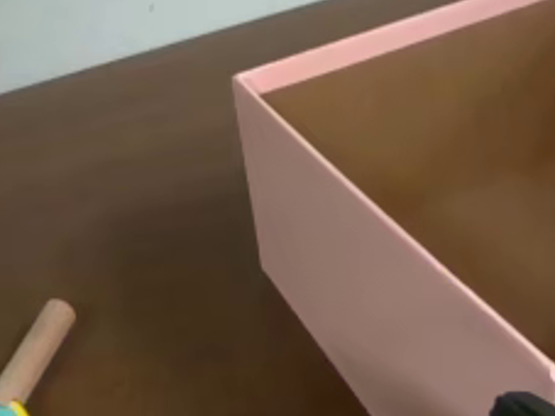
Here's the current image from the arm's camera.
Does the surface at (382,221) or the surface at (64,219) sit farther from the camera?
surface at (64,219)
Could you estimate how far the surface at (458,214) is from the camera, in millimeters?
403
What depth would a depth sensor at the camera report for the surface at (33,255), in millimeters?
416
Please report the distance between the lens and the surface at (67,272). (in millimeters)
401
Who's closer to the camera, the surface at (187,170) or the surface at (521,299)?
surface at (521,299)
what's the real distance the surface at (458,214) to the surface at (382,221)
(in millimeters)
169
